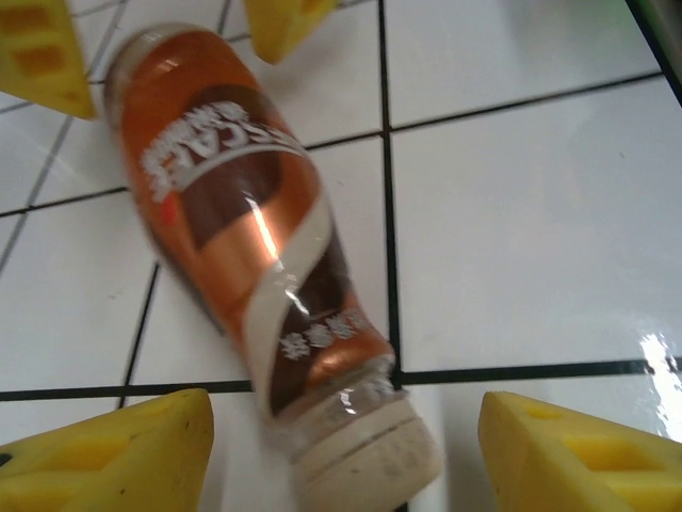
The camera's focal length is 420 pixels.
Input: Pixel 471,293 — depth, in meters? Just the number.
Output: 0.130
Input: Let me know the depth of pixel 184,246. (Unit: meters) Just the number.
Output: 0.113
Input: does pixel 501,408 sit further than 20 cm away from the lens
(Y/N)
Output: N.
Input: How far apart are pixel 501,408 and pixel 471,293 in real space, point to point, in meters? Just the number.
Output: 0.052
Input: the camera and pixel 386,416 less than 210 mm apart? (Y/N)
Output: Y.
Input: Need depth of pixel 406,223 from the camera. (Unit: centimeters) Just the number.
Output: 14.9
